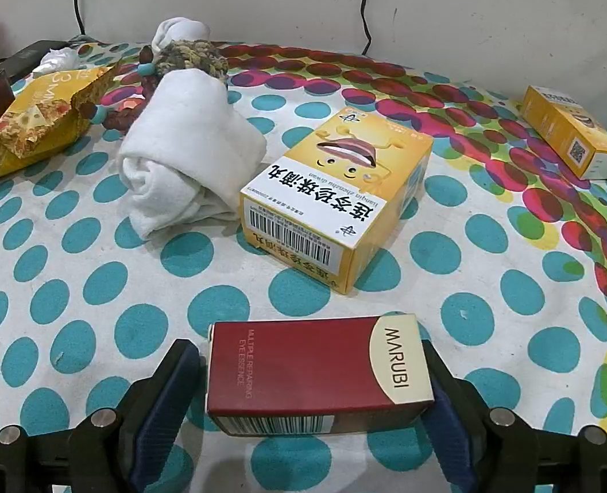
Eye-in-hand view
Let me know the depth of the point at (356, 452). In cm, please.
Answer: 9.9 cm.
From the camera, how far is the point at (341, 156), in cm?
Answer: 14.6 cm.
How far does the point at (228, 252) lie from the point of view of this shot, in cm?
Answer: 15.1 cm.
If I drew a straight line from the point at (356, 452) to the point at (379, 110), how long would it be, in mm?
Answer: 210 mm.
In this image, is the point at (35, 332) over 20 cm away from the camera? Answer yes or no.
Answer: No.
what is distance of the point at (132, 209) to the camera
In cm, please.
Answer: 13.5 cm.
